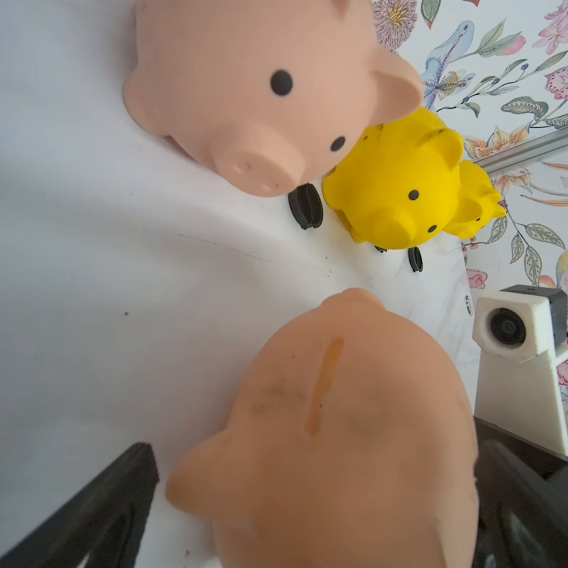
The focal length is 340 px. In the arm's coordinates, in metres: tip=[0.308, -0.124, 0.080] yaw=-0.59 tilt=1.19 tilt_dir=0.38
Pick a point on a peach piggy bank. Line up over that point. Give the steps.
Peach piggy bank: at (266, 75)
Where the gripper would land: (291, 461)
Error right in the image ≈ -0.035 m
Error up in the image ≈ 0.106 m
Image right, in the arm's axes = (cos(yaw), sin(yaw)) = (cos(-0.59), sin(-0.59)) = (0.831, -0.556)
Image up, in the arm's axes = (-sin(yaw), cos(yaw)) = (0.556, 0.831)
Move = error right · image right + error up · image up = -0.035 · (0.831, -0.556) + 0.106 · (0.556, 0.831) = (0.030, 0.108) m
Target = tip + move = (0.308, -0.124) + (0.030, 0.108) = (0.338, -0.016) m
Length of the move = √(0.030² + 0.108²) = 0.112 m
Already lined up (within 0.02 m)? 0.112 ≥ 0.02, so no
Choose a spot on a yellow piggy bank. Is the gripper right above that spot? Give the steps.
Yellow piggy bank: at (403, 191)
Where the gripper would land: (291, 461)
Error right in the image ≈ 0.109 m
Error up in the image ≈ 0.152 m
Image right, in the arm's axes = (cos(yaw), sin(yaw)) = (cos(-0.59), sin(-0.59)) = (0.831, -0.556)
Image up, in the arm's axes = (-sin(yaw), cos(yaw)) = (0.556, 0.831)
Move = error right · image right + error up · image up = 0.109 · (0.831, -0.556) + 0.152 · (0.556, 0.831) = (0.175, 0.066) m
Target = tip + move = (0.308, -0.124) + (0.175, 0.066) = (0.483, -0.058) m
Length of the move = √(0.175² + 0.066²) = 0.187 m
Lined up (within 0.02 m)? 0.187 ≥ 0.02, so no
